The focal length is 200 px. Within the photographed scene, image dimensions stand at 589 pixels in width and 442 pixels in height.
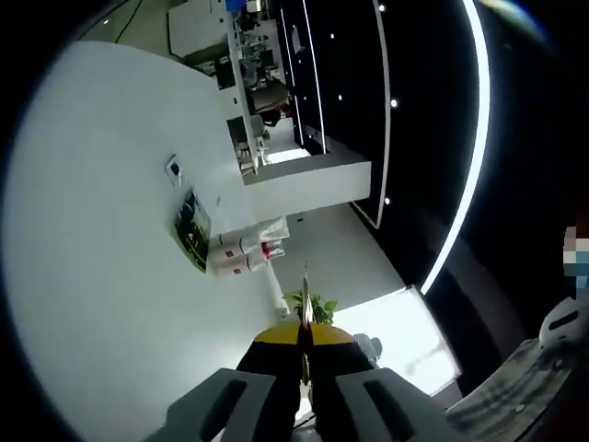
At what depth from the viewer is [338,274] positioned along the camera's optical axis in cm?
297.8

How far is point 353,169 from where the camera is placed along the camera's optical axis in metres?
2.880

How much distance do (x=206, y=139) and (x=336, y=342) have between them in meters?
0.627

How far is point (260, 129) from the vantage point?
10.113 ft

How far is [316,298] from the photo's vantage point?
121.9cm

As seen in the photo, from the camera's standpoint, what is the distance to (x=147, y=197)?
0.202 m

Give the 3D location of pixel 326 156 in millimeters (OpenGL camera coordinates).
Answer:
(401, 1328, -3149)

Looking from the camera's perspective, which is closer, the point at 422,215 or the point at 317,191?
the point at 422,215

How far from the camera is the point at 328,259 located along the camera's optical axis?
3204 mm

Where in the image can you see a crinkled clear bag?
(274,225)

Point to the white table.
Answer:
(102,276)

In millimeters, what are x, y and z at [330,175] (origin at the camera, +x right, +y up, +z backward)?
(426, 885, -2866)

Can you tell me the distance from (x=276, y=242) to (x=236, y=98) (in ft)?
6.821

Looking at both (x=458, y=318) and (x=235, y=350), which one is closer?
(x=235, y=350)

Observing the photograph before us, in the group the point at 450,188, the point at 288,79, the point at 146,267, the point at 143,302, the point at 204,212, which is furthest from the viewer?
the point at 288,79

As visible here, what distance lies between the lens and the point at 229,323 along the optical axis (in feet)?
1.269

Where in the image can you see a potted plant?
(315, 307)

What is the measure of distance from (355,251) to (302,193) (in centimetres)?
134.2

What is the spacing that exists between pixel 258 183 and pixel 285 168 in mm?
508

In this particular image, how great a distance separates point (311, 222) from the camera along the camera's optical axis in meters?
3.848
